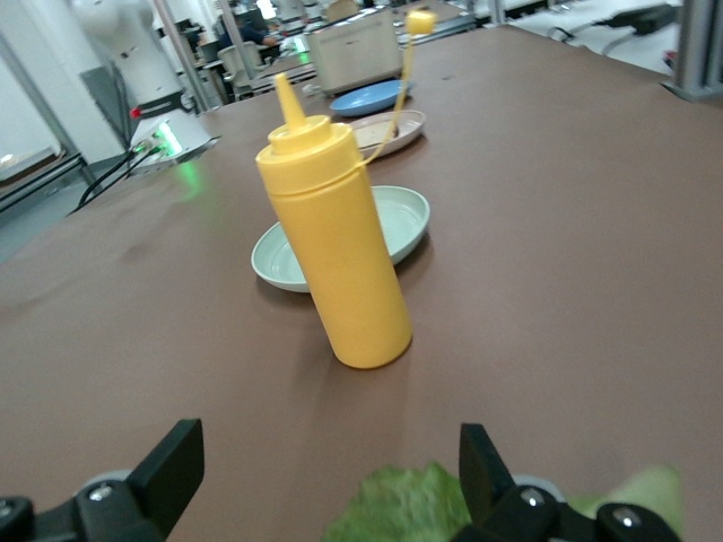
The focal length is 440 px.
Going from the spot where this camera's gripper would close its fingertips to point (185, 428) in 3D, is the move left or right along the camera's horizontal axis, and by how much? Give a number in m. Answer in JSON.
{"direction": "left", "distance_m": 0.046}

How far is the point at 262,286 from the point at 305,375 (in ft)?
0.524

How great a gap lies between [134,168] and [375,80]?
690 mm

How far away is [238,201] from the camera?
72.1cm

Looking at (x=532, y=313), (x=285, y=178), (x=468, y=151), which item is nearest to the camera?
(x=285, y=178)

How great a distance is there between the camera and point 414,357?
0.319 meters

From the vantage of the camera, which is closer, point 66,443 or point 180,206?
point 66,443

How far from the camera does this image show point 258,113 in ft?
4.476

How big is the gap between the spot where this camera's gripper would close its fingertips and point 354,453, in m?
0.114

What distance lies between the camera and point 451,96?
2.924 ft

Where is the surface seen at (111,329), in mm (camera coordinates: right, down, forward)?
(-282, 63, 484)

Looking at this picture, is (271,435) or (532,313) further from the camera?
(532,313)

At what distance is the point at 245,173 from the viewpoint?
0.845 metres

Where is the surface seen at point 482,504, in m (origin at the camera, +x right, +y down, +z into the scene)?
(0.032, 0.063, 0.118)

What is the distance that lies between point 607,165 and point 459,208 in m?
0.166

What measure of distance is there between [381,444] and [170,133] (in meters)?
1.068

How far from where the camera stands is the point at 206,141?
1159 millimetres

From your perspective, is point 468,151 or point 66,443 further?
point 468,151

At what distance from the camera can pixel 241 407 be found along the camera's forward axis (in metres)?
0.327

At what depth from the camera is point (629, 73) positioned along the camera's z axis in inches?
27.68

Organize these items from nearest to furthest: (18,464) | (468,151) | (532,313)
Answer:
1. (532,313)
2. (18,464)
3. (468,151)

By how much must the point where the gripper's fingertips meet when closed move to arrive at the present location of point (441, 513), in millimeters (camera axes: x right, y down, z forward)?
(47, 55, 43)

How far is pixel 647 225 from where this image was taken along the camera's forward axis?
14.48 inches

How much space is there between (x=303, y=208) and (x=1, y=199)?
1.853m

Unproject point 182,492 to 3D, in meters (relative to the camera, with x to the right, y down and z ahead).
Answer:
(-0.056, 0.068, 0.133)

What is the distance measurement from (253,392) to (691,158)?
474 millimetres

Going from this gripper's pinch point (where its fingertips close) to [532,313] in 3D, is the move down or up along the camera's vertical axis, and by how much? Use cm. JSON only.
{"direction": "up", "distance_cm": 3.0}
